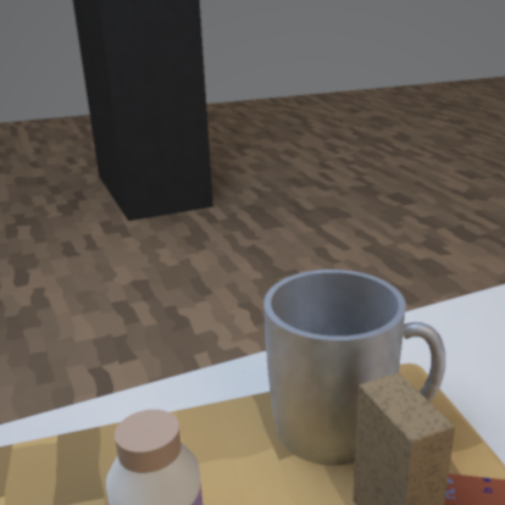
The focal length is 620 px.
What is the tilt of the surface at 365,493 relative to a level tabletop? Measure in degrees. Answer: around 90°
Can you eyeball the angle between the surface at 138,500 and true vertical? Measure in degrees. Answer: around 28°
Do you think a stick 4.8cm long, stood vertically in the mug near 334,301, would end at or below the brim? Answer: yes
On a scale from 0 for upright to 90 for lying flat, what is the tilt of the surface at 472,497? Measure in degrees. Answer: around 90°
